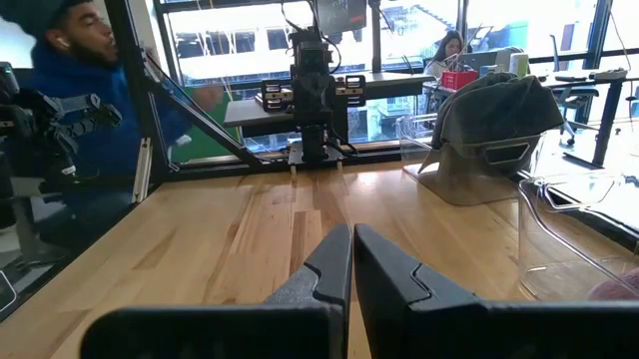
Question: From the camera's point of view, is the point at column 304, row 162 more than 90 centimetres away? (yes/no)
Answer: No.

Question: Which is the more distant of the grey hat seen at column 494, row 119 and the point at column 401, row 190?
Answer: The point at column 401, row 190.

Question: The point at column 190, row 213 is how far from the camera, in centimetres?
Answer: 58.0 centimetres.

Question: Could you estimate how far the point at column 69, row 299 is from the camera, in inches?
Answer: 14.9 inches.

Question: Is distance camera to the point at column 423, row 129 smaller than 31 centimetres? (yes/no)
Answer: No.

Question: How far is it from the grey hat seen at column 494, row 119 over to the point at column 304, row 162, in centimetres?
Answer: 39.8 centimetres.

